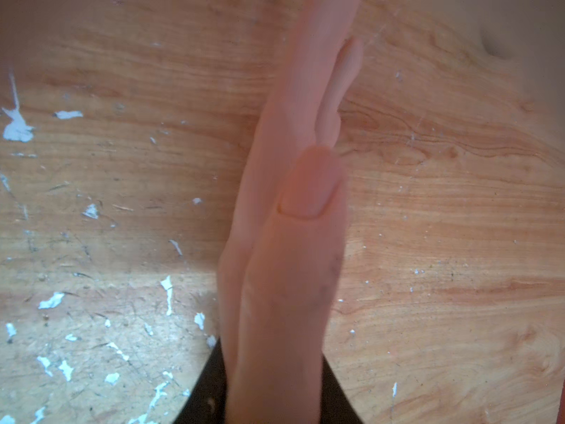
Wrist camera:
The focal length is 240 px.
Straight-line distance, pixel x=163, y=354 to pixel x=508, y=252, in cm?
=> Estimated: 31.9 centimetres.
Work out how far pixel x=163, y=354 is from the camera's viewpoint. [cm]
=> I'd say 13.4 centimetres.
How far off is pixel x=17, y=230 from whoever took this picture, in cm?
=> I'd estimate 10.2 centimetres.
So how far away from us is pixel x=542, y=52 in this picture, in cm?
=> The camera is 23.8 centimetres from pixel x=542, y=52.
